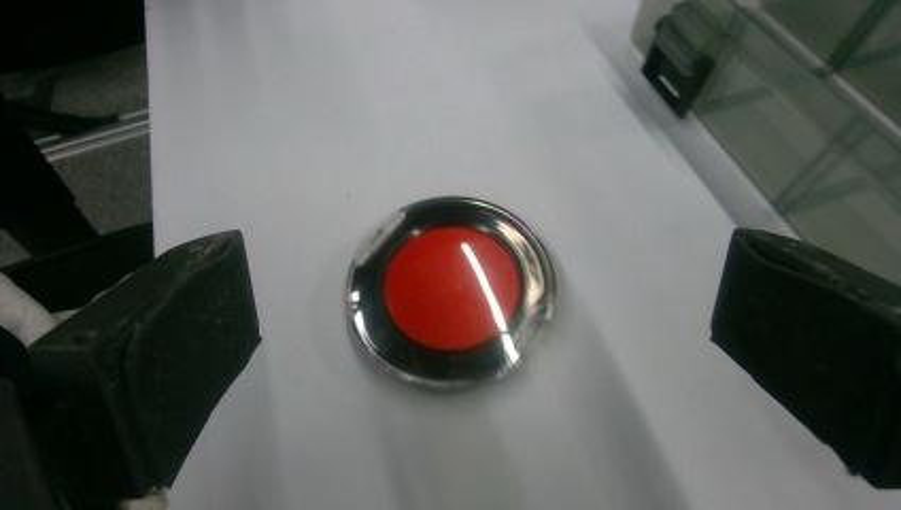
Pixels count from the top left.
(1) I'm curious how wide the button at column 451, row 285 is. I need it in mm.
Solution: Approximately 61 millimetres.
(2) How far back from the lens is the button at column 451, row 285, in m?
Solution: Approximately 0.138 metres.
